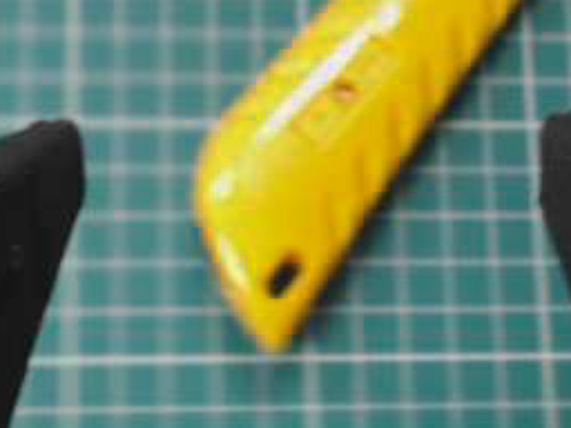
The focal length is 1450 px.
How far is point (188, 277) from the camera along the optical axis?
0.989ft

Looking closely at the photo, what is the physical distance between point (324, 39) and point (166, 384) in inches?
3.08

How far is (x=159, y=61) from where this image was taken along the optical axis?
305 mm

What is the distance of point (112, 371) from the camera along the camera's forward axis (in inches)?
11.72

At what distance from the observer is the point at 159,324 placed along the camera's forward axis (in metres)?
0.30

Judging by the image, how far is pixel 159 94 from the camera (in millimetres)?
304

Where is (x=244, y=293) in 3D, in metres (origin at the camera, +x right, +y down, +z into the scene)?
(-0.008, 0.016, 0.289)

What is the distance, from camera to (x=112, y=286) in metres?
0.30

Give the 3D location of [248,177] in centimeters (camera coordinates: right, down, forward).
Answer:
(-0.7, -0.7, 29.2)

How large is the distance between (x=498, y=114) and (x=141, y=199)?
0.08 m

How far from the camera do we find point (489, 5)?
304 mm

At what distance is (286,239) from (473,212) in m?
0.04

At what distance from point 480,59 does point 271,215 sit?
0.06 meters

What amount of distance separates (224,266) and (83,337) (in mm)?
33

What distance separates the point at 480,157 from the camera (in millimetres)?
309

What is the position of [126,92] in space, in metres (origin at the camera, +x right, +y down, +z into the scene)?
(-0.033, -0.026, 0.303)

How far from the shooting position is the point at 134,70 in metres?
0.30
